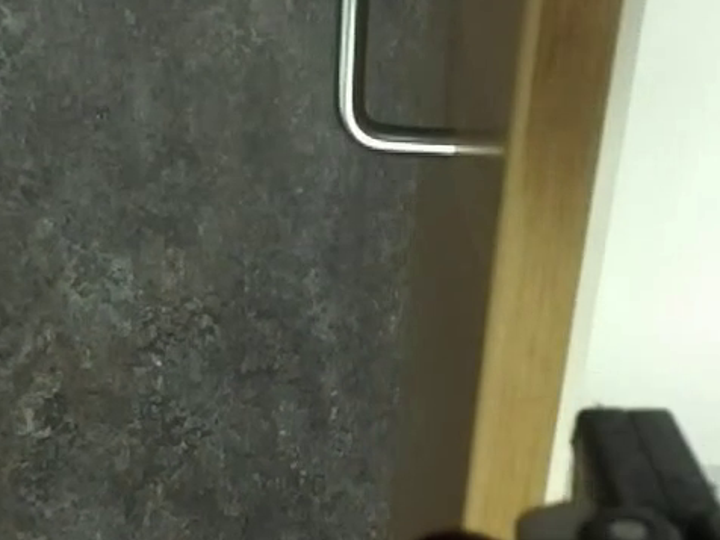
What depth would a depth sensor at the camera report for pixel (226,38)? Answer in mm.
1063
quick q: pixel (96,419) under 2000 mm from the cam?
Yep.
Pixel (11,328) is how far from the camera? Answer in mm.
1178
how far is pixel (285,158) from pixel (270,306) in real life
Answer in mm.
164
Using depth, how far is pixel (226,38) from pixel (96,419)? Answer in mm.
446
